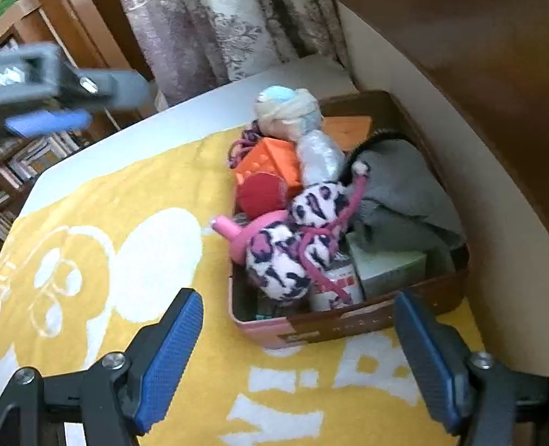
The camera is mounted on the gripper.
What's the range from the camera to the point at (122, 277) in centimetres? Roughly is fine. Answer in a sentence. The camera is 38 centimeters from the point at (122, 277).
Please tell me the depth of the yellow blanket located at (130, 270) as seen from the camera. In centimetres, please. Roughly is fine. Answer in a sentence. I'd estimate 38 centimeters.
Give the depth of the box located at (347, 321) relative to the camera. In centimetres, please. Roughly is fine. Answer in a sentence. The depth is 22 centimeters.
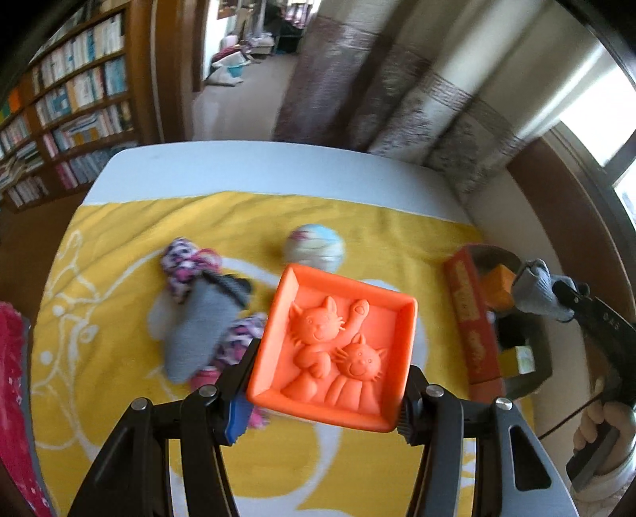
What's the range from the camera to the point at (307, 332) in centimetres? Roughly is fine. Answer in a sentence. The camera is 9 centimeters from the point at (307, 332).
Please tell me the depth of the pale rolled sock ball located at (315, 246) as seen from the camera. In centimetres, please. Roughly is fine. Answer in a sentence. I'd estimate 25 centimeters.
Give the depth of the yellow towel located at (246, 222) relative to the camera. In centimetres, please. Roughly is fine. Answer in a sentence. The depth is 31 centimeters.
